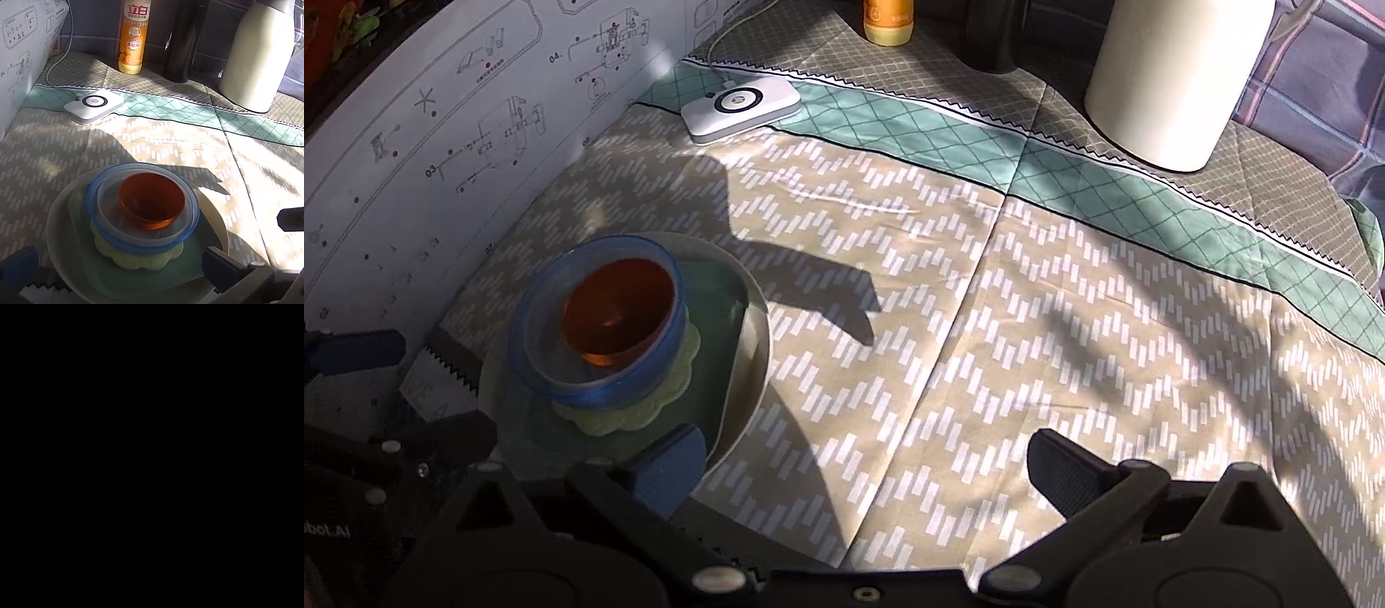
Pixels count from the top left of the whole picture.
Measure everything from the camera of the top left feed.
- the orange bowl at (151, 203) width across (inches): 2.6
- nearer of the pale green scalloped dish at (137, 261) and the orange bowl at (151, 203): pale green scalloped dish
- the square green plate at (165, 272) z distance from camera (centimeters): 23.5
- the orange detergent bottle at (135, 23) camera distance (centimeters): 46.8
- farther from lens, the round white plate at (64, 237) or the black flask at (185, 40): black flask
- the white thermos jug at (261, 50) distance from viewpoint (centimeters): 43.7
